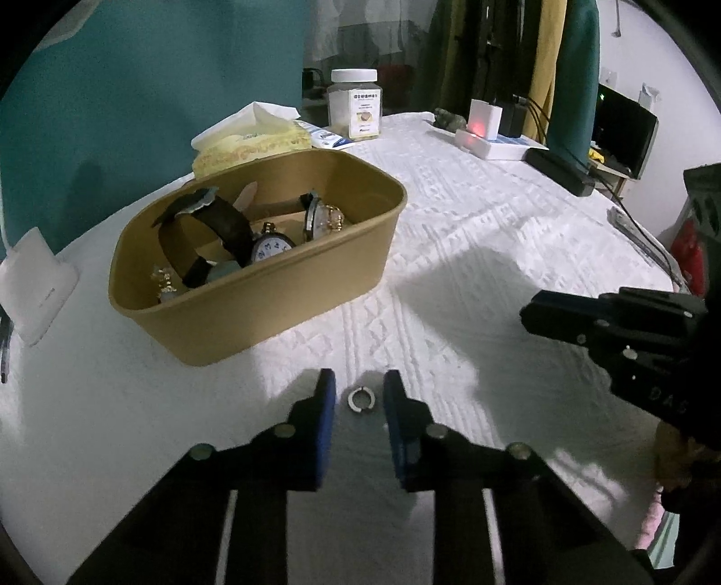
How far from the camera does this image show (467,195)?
251 mm

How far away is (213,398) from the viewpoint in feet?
0.397

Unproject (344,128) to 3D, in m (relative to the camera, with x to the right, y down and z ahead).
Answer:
(-0.018, -0.256, 0.337)

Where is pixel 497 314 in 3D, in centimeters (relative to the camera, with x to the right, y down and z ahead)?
(8.7, 0.5, 15.7)

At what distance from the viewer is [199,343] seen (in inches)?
4.59

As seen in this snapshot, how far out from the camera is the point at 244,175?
17.3 centimetres

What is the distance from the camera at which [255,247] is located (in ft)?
0.422

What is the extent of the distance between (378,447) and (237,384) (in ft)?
0.248

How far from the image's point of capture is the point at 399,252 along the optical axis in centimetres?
19.2

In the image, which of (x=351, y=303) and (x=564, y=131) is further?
(x=564, y=131)

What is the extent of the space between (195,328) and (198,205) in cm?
5.7

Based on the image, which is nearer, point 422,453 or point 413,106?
point 422,453

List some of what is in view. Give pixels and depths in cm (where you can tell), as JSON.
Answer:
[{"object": "small silver ring", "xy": [361, 399]}, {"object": "tan oval bowl", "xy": [289, 288], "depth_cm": 12.3}]

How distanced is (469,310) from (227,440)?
0.151m

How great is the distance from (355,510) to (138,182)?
0.421 metres

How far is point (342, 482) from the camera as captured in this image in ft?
0.328

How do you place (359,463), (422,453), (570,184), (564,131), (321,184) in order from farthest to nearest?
(564,131)
(570,184)
(321,184)
(359,463)
(422,453)

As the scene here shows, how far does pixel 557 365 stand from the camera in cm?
13.3
